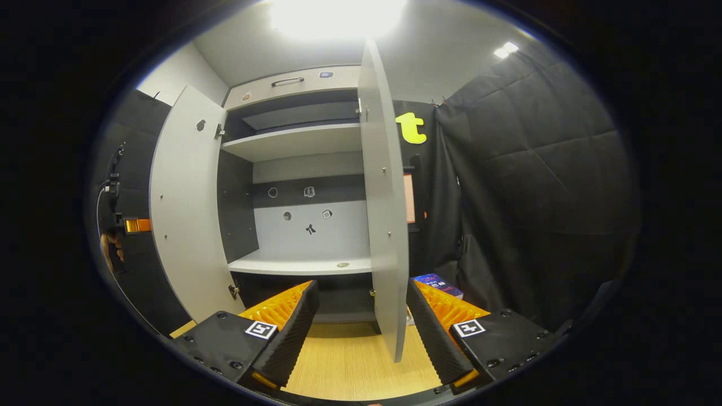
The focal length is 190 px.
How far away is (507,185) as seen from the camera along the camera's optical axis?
626 mm

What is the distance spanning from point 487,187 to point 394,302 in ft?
2.808

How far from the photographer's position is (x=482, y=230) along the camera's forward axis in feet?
2.844

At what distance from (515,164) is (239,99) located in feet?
3.582

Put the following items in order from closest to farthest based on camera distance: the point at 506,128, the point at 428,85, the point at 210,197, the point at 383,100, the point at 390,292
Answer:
the point at 383,100, the point at 390,292, the point at 210,197, the point at 506,128, the point at 428,85

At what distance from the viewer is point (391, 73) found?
1036mm

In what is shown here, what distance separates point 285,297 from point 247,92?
26.65 inches

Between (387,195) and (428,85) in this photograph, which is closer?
(387,195)

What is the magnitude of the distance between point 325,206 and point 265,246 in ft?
1.101

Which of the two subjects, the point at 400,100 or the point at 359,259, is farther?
the point at 400,100

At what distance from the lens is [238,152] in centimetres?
50.2

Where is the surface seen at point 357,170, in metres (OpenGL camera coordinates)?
(-0.022, 0.177, -0.743)

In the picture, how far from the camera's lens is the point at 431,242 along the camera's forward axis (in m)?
1.058

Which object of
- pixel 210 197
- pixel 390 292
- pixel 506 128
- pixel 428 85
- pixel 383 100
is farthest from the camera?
pixel 428 85

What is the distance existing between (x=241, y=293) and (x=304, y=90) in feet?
2.571

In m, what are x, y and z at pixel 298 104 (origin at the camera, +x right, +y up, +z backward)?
(-0.218, 0.400, -0.501)

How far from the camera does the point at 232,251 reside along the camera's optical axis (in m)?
0.482

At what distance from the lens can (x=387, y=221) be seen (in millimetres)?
252

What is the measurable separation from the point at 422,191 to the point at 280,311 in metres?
1.067

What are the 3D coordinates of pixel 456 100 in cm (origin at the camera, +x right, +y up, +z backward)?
(61.7, 79.5, -88.5)

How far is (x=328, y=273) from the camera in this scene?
1.538 feet

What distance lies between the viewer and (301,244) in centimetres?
72.5
